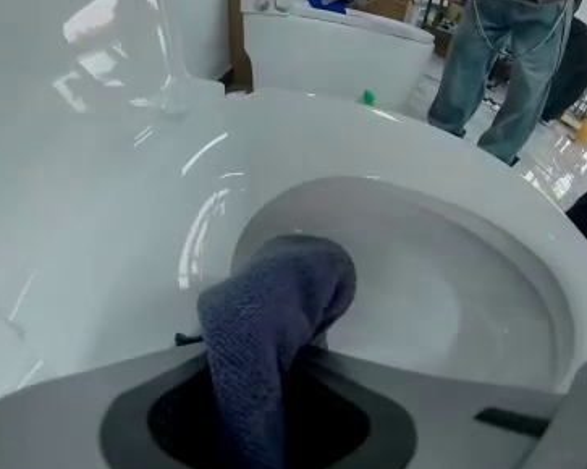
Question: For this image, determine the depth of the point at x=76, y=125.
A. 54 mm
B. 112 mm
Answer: B

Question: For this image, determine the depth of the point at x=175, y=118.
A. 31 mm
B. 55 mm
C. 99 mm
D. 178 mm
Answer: D

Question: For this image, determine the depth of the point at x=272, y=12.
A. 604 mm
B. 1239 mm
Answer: A

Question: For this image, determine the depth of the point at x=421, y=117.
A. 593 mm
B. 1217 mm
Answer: B

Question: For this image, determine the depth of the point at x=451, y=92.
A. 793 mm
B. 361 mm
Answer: A

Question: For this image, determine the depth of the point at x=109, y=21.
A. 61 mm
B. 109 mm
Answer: B

